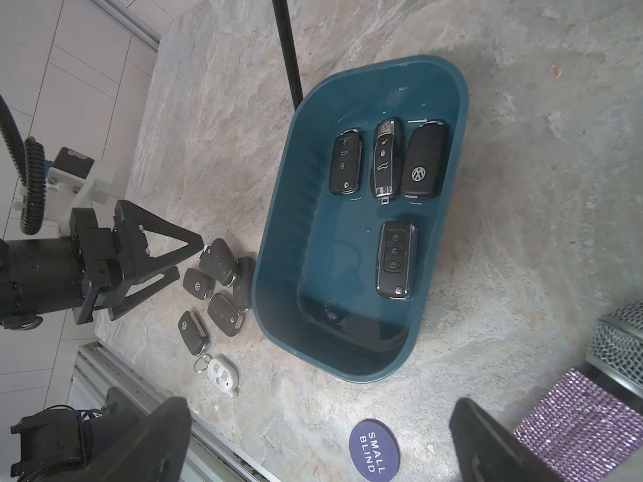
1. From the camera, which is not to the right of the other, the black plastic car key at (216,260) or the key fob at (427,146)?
The black plastic car key.
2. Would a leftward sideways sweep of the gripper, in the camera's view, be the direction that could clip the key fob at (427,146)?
No.
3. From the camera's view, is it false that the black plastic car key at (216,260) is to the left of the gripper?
No.
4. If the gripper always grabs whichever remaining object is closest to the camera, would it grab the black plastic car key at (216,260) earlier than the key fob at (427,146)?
No.
